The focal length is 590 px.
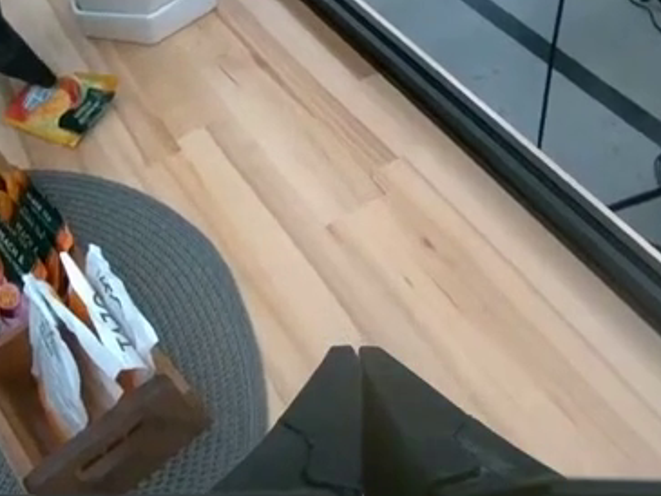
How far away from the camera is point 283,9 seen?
49.2 cm

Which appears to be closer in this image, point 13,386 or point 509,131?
point 13,386

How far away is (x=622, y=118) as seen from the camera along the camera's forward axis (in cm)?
155.8

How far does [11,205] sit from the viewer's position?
0.296 m

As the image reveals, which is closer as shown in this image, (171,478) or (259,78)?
(171,478)

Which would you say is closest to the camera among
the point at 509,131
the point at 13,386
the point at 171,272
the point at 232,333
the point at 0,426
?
the point at 0,426

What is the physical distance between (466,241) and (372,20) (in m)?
0.201

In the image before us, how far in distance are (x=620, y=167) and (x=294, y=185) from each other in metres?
1.312

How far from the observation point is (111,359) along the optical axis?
22.8cm

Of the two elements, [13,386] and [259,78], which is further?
[259,78]

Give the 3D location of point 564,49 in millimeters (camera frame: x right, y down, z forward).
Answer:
(662, -563, 1724)

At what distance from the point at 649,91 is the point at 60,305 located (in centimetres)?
172.6

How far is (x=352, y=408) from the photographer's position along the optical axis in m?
0.078

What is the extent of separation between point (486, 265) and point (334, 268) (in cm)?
8.8

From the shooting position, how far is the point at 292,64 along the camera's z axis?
453 mm

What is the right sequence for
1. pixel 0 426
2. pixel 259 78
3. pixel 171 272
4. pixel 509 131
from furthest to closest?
1. pixel 259 78
2. pixel 509 131
3. pixel 171 272
4. pixel 0 426

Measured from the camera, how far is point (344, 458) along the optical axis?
64 millimetres

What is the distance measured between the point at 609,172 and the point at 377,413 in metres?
1.540

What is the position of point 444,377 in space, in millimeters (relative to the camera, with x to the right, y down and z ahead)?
(59, 67, 305)

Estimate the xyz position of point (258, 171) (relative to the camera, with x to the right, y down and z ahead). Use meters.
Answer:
(-0.049, -0.051, 0.392)

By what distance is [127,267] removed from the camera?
1.149ft

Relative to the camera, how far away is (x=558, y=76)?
1660 mm

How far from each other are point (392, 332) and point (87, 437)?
0.164m
